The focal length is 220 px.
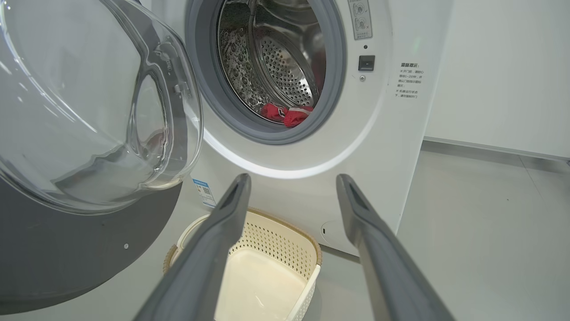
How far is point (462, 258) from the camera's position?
534mm

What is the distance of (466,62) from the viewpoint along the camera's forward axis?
26.93 inches

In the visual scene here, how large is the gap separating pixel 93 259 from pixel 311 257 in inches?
14.51

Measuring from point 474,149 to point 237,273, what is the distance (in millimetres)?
1052

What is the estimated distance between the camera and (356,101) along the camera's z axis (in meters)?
0.347

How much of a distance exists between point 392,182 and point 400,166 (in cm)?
3.5

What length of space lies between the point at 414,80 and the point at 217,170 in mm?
460

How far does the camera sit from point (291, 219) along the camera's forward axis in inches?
21.95

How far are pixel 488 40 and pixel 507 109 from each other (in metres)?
0.242

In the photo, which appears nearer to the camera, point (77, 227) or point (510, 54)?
point (77, 227)

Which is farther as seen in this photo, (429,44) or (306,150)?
(306,150)

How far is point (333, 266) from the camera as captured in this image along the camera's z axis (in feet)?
1.798

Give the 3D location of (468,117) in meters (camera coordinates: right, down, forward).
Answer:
(0.664, -0.209, 0.772)

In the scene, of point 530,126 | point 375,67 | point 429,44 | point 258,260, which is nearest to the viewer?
point 429,44

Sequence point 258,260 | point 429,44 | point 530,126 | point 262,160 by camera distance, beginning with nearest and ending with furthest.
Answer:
1. point 429,44
2. point 262,160
3. point 258,260
4. point 530,126

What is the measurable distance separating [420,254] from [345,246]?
7.92 inches

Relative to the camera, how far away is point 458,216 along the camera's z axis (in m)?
0.641

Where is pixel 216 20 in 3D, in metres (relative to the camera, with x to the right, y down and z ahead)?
(-0.136, -0.313, 0.438)

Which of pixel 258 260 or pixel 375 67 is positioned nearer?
pixel 375 67

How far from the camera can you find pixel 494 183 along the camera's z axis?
738 millimetres

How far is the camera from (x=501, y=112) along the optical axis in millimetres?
718

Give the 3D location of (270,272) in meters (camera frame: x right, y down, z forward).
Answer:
(-0.035, 0.240, 0.545)

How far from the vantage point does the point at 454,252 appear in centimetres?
54.9
